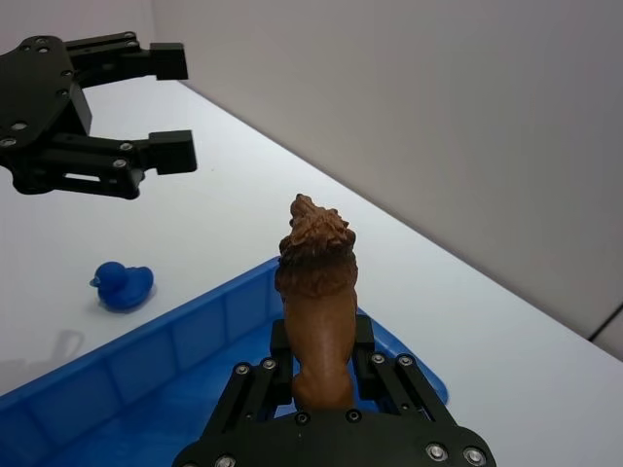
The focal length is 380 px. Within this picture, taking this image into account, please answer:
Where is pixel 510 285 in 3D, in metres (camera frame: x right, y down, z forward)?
(0.239, 0.061, 0.453)

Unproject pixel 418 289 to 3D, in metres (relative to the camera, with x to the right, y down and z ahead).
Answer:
(0.123, 0.063, 0.435)

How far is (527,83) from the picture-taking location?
1.193 feet

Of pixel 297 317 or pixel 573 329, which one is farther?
pixel 573 329

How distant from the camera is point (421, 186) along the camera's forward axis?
0.494 meters

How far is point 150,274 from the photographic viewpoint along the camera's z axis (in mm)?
377

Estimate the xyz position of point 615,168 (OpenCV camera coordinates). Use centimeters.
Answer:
(27.2, -5.8, 33.8)

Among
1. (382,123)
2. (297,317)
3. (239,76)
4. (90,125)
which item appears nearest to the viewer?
(297,317)

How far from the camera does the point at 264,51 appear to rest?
24.13 inches

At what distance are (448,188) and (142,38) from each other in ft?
2.426

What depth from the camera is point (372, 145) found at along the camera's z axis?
0.529 metres

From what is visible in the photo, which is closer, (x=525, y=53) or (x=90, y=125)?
(x=90, y=125)

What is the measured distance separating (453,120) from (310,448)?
41.2cm

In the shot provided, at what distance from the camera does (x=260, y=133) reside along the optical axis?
2.236ft

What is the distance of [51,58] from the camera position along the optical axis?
18.7cm

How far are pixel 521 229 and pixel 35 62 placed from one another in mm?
442

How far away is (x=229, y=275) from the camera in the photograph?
0.422 metres

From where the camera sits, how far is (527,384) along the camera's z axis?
354mm

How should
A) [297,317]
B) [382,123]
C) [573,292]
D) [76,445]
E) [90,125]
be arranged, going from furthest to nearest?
[382,123]
[573,292]
[76,445]
[90,125]
[297,317]

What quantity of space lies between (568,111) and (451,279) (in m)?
0.209

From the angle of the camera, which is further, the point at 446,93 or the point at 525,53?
the point at 446,93

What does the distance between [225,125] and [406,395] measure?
0.645m

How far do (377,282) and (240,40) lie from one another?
0.478m
